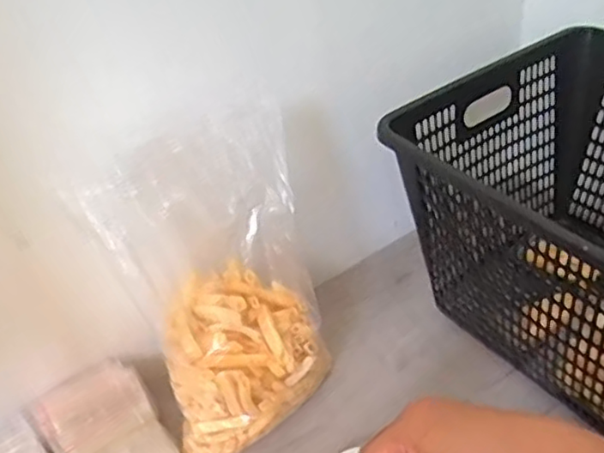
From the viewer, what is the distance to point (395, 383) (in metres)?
0.865

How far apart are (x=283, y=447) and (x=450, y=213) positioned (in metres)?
0.355

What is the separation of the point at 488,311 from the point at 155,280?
40.6 cm

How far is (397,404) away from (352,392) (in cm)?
6.3

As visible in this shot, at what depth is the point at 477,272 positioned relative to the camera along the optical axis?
76.8 cm

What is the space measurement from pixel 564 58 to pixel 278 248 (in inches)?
20.53

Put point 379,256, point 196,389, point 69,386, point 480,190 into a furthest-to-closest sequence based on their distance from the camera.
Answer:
point 379,256 → point 69,386 → point 196,389 → point 480,190

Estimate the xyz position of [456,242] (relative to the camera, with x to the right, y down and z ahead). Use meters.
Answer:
(0.187, 0.019, 0.772)

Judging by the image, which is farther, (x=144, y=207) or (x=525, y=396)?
(x=525, y=396)

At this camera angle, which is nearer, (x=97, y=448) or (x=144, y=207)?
(x=144, y=207)

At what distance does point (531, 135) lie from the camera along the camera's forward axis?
0.972 m

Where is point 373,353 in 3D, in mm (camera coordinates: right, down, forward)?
(102, 181, 910)

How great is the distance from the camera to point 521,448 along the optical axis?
323 millimetres

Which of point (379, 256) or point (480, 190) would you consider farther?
point (379, 256)

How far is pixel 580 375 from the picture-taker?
2.308ft

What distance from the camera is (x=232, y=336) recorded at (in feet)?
2.477

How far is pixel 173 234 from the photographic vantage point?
2.652 feet

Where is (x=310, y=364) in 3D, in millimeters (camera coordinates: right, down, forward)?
(10, 166, 775)

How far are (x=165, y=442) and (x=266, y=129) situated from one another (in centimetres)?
39.5

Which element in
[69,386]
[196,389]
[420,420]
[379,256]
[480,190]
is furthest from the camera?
[379,256]

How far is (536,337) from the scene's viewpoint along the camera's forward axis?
0.726 m

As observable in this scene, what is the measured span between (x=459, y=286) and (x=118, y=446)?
0.463m

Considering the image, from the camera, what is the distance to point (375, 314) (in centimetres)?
95.9
